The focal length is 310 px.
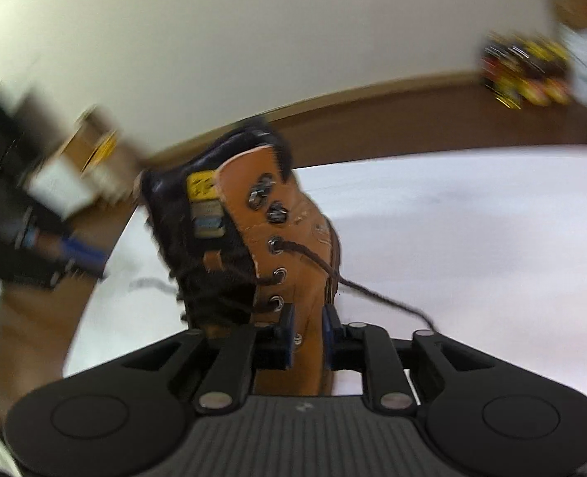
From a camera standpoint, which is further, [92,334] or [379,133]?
[379,133]

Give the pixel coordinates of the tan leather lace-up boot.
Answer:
[263,250]

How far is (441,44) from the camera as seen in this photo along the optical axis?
4.128 feet

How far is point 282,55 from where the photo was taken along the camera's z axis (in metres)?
1.459

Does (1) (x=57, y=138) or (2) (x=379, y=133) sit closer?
(2) (x=379, y=133)

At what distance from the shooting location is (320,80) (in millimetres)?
1583

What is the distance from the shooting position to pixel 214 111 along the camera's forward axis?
1804 mm

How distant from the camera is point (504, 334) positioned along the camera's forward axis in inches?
7.34

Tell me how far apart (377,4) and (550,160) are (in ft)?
4.581

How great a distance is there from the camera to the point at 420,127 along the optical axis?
1.303 m

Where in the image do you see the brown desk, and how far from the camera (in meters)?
(429,126), 1.286 meters

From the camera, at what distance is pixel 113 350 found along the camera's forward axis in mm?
327

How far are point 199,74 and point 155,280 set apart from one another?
63.75 inches

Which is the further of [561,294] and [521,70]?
[521,70]

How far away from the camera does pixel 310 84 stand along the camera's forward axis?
1.617 m

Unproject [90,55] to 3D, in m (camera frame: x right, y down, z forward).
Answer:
(-1.282, -1.134, 1.329)

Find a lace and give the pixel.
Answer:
[383, 297]

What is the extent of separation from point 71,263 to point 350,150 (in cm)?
129.7

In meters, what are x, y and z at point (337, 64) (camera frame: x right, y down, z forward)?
(0.229, -0.963, 1.484)

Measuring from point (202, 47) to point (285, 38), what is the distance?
462mm

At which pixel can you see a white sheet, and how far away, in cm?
[491,229], 23.9 cm
